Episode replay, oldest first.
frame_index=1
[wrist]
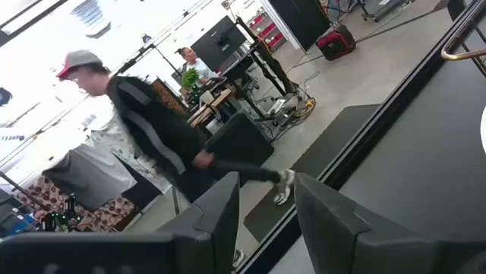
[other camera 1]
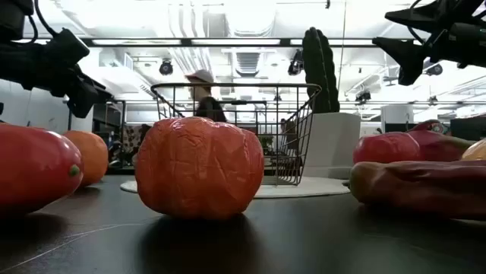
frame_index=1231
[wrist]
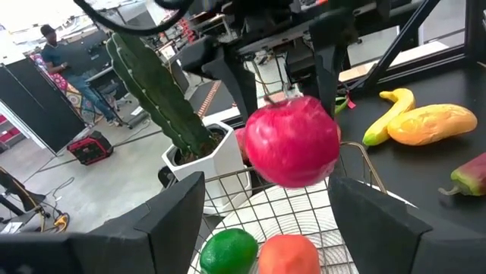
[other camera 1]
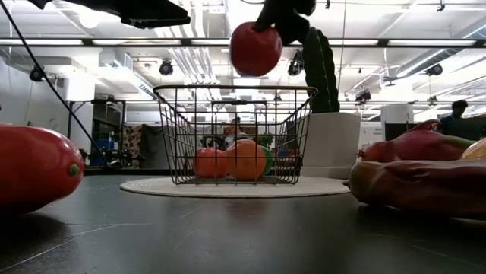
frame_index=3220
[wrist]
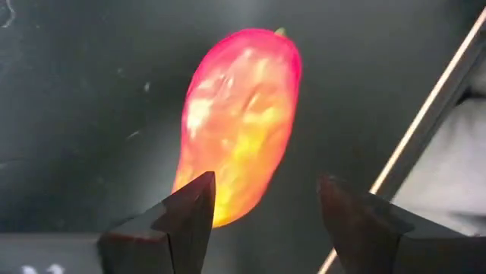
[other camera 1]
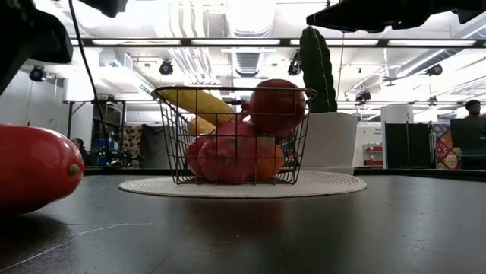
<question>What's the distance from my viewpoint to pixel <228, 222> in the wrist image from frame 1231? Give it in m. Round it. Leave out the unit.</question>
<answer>0.4</answer>
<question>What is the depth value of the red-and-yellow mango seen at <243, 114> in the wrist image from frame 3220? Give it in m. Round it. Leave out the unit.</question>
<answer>0.1</answer>
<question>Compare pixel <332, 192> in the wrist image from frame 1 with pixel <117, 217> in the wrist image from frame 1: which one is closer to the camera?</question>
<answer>pixel <332, 192> in the wrist image from frame 1</answer>
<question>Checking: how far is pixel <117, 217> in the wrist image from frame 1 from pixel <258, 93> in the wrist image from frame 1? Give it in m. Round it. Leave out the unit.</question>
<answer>2.9</answer>
